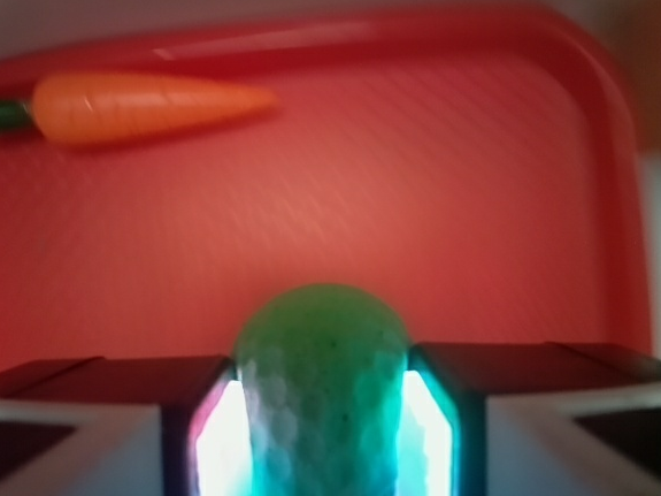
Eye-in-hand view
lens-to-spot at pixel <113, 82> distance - 5.3 in.
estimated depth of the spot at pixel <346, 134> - 6.4 in.
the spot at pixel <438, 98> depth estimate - 6.5 in.
